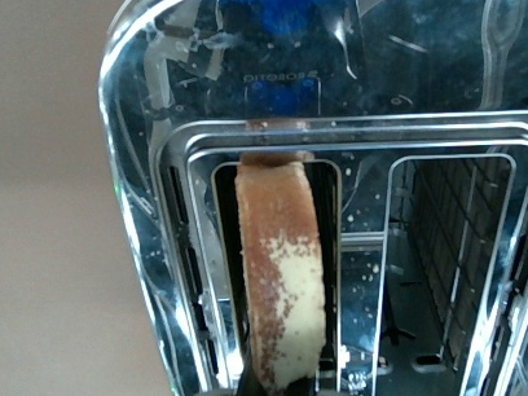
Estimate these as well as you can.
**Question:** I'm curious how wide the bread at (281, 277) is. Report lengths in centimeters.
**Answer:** 1.9 centimeters.

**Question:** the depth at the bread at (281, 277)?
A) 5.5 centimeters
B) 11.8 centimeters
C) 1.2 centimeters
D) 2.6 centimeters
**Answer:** B) 11.8 centimeters

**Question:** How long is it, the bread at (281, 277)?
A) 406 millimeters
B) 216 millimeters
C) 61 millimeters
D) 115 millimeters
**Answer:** C) 61 millimeters

